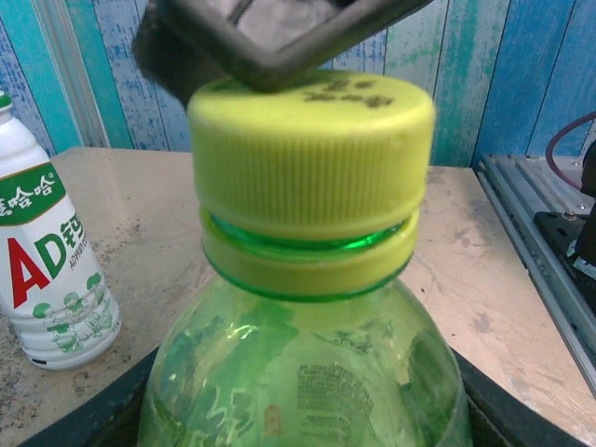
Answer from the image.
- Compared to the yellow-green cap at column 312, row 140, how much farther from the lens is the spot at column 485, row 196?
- Seen from the camera, the spot at column 485, row 196 lies further off than the yellow-green cap at column 312, row 140 by about 43.7 centimeters.
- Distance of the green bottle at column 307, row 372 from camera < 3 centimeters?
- no
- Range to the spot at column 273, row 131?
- In camera coordinates, the spot at column 273, row 131 has a depth of 4.9 centimeters.
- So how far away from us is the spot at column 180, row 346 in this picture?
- The z-distance from the camera to the spot at column 180, row 346 is 7.3 centimeters.
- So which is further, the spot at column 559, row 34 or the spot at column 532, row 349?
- Of the spot at column 559, row 34 and the spot at column 532, row 349, the more remote from the camera is the spot at column 559, row 34.
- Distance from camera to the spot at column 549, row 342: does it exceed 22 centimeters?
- yes
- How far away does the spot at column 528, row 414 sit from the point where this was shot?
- From the lens, the spot at column 528, row 414 is about 5.7 centimeters away.
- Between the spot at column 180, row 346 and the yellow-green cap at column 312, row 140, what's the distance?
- Measured in 3D, the distance from the spot at column 180, row 346 to the yellow-green cap at column 312, row 140 is 5.1 centimeters.
